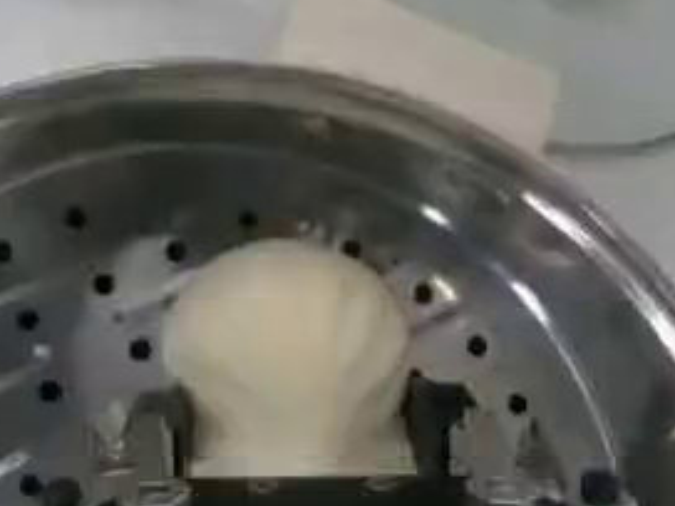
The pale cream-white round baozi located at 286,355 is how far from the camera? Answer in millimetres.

around 187 mm

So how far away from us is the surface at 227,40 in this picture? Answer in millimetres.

around 413 mm

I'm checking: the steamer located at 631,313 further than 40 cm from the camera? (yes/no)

no

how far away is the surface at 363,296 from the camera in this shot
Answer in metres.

around 0.197 m

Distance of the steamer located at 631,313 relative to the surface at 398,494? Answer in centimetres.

around 9.8 cm

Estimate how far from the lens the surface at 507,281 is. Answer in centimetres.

around 25.6 cm

